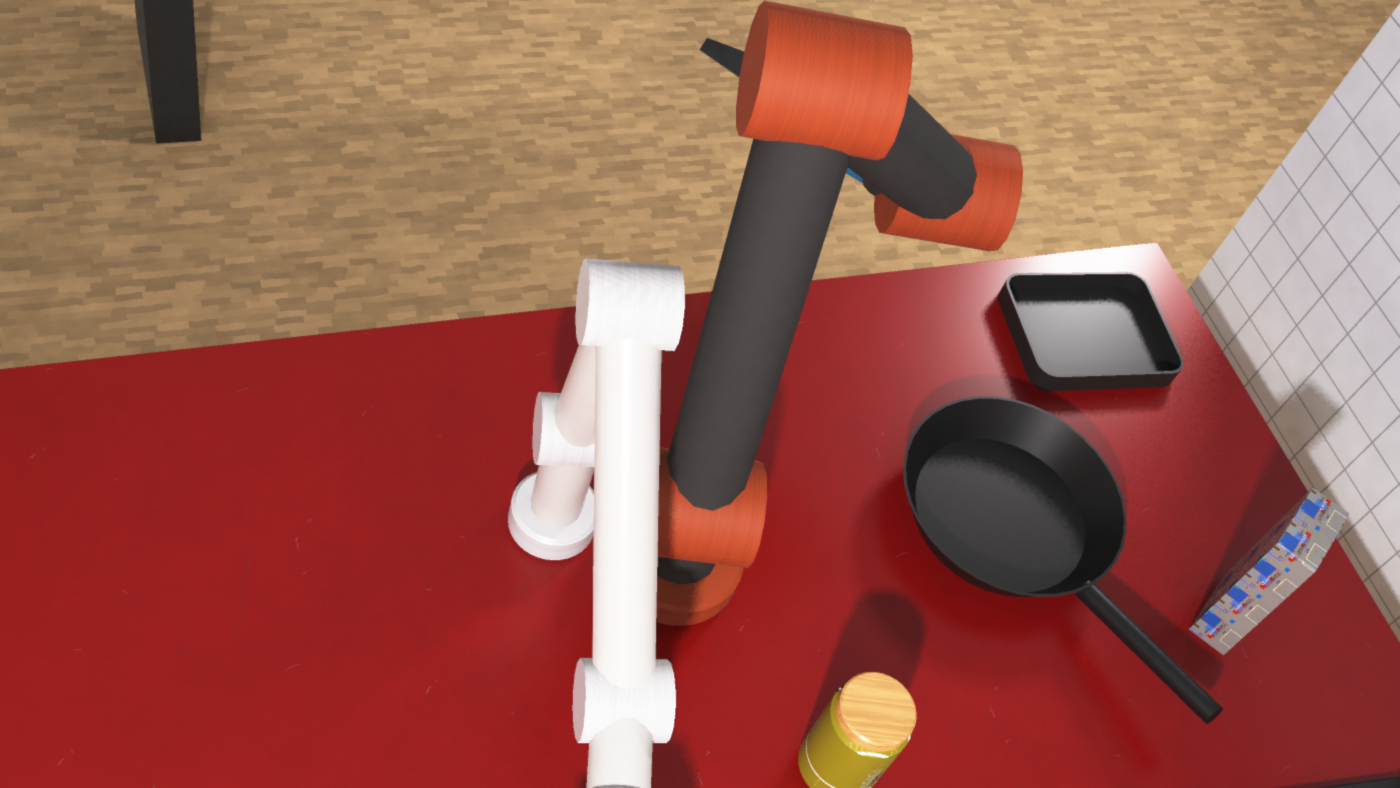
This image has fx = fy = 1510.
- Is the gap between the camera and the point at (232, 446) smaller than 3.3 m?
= Yes
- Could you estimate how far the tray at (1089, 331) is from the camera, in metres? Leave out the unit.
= 1.75
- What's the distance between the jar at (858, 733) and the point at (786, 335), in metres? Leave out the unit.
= 0.33
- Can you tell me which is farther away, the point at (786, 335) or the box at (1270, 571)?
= box at (1270, 571)
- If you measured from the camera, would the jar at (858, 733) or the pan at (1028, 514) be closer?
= jar
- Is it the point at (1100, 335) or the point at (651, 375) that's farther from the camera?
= point at (1100, 335)
